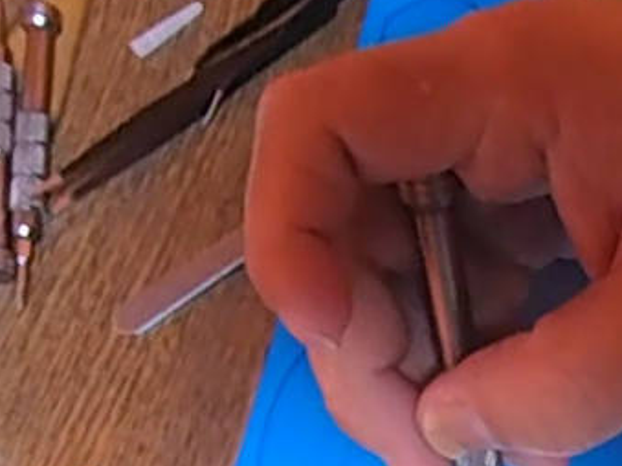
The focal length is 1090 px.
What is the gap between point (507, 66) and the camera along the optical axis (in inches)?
7.06

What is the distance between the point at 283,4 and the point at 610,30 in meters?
0.200

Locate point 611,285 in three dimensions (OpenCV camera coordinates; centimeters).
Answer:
(5.2, 0.9, 18.6)

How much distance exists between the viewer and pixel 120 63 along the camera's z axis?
0.378 meters

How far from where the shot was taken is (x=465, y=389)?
0.618 ft

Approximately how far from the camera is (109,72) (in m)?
0.376

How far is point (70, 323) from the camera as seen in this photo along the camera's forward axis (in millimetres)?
334

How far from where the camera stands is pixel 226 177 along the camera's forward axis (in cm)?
34.9

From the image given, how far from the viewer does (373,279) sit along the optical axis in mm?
202

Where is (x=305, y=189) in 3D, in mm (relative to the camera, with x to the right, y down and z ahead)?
(-1, -7, 178)

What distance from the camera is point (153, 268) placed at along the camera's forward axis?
337 millimetres

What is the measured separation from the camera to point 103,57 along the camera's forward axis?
37.9cm

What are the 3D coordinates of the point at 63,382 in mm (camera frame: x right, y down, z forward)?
(-71, 44, 326)
